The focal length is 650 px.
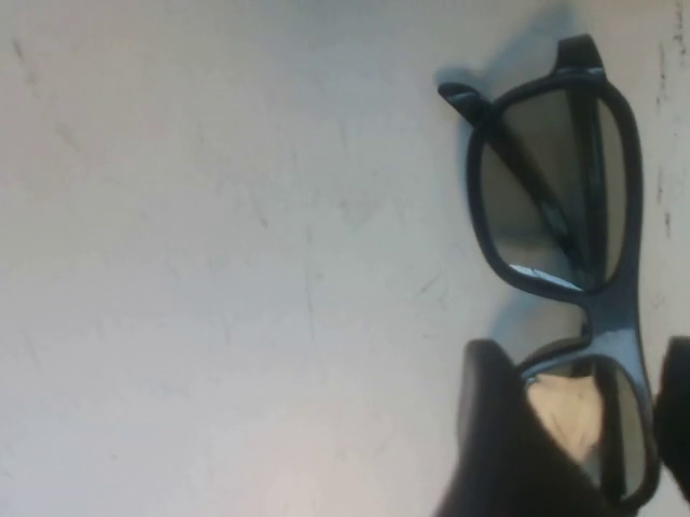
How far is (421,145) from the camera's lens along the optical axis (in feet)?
0.660

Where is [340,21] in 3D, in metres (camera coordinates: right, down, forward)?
(-0.001, -0.073, 0.190)

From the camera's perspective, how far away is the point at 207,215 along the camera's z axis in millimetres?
195

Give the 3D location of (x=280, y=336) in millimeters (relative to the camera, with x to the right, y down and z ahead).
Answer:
(-20, 20, 207)

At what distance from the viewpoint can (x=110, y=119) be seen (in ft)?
0.609

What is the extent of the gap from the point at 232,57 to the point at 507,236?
0.101 m

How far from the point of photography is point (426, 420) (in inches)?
8.70

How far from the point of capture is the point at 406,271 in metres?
0.209

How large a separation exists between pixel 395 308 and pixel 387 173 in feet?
0.142

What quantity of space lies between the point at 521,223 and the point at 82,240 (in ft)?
0.441

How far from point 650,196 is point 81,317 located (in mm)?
184

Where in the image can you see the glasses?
(550, 194)

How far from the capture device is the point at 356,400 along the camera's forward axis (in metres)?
0.215

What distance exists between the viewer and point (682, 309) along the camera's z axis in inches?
8.97

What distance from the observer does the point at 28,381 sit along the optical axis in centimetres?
19.7
